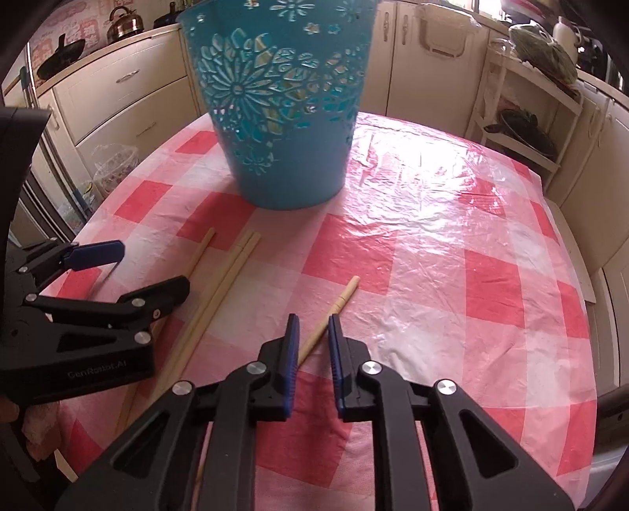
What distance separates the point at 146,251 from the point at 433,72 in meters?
1.080

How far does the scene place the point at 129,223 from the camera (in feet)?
0.598

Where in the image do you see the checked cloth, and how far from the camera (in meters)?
[452,244], 0.163 meters

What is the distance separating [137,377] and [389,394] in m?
0.103

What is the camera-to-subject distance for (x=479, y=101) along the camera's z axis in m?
0.637

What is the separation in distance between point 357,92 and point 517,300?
184 millimetres

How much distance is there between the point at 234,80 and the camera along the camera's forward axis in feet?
0.314

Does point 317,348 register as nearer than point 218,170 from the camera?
Yes

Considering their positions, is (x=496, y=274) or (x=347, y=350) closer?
(x=347, y=350)

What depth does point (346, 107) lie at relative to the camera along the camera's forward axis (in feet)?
0.417

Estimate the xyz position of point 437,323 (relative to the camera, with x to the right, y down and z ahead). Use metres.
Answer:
(0.074, 0.036, 0.129)

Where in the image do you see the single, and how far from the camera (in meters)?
(201,252), 0.162 meters

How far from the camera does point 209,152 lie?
0.799 ft

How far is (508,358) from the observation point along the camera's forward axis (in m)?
0.108

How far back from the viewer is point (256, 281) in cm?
14.9

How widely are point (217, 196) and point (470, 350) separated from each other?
8.91 inches

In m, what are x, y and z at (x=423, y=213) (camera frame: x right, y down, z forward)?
(0.089, -0.041, 0.182)

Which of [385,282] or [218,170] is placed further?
[218,170]

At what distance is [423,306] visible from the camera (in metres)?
0.136
